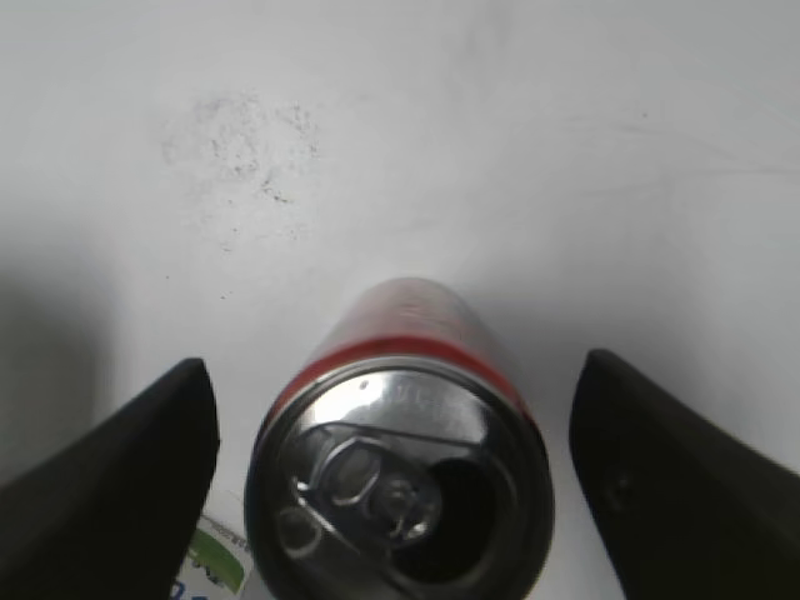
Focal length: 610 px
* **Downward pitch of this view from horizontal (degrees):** 85°
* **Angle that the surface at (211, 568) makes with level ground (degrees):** 66°
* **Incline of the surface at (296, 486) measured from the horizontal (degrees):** 10°
